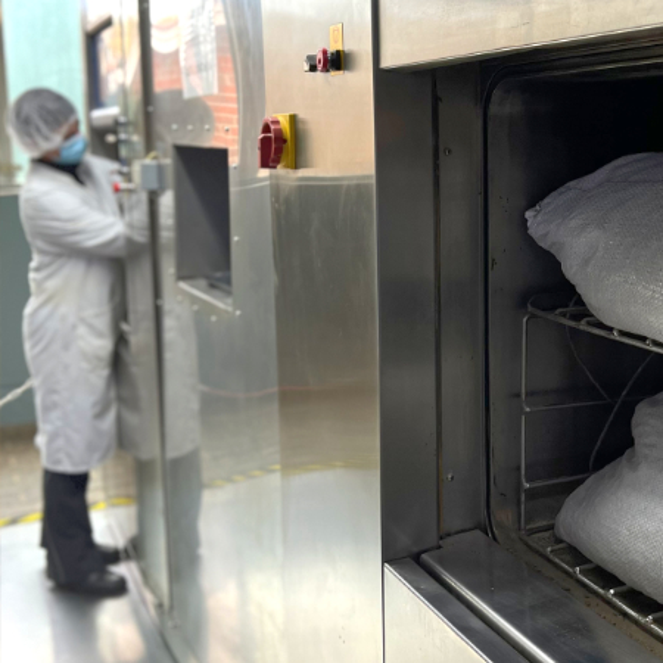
nearer of the black shoe at x=99, y=585 and the machine vent slot:
The machine vent slot
true width of the white hairnet:
0.2 m
the machine vent slot maximum length:
0.4 m
the person in white lab coat len:
1.7 m
